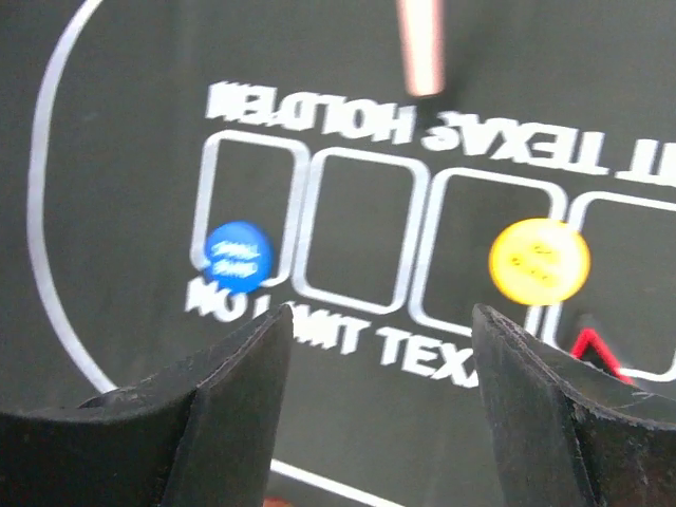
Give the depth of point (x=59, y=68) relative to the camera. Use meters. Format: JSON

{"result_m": 0.362}

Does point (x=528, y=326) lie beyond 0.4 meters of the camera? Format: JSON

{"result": false}

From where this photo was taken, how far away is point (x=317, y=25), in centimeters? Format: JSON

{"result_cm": 28.6}

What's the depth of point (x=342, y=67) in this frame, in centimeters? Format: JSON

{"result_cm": 28.2}

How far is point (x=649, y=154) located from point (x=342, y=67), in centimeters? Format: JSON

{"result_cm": 18.0}

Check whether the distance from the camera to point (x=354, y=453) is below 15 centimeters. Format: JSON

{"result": false}

